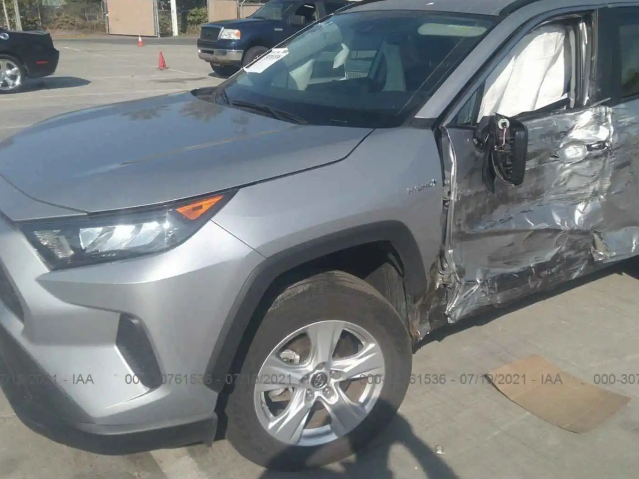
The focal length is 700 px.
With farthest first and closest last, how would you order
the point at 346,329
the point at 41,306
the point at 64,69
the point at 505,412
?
the point at 64,69, the point at 505,412, the point at 346,329, the point at 41,306

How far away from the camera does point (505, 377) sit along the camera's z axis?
3615 millimetres

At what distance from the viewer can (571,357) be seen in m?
3.83

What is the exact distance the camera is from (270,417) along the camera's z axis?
109 inches

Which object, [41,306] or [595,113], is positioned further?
[595,113]

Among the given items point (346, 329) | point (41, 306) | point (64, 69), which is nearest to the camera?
point (41, 306)

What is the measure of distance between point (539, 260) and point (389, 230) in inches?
43.2

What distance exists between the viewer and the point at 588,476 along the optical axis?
292 cm

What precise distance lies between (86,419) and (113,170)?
0.88 metres

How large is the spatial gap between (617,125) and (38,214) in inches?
113

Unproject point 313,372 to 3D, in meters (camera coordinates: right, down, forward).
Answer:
(-0.02, 0.53, 2.81)

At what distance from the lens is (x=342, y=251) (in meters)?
2.83

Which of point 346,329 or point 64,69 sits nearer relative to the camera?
point 346,329

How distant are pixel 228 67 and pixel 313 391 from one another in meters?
14.5

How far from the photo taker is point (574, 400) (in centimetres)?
343

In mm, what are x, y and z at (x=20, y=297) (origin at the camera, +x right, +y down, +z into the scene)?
(-1010, 195, 2425)

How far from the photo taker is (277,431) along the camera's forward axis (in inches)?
110

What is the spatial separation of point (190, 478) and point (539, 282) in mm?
1916

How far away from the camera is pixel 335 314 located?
2721mm

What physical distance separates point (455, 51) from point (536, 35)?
54 cm

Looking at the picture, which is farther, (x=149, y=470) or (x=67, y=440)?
(x=149, y=470)

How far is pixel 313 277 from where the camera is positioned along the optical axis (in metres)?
2.75

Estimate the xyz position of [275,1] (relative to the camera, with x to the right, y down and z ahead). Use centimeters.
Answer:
(-104, -562, 1629)
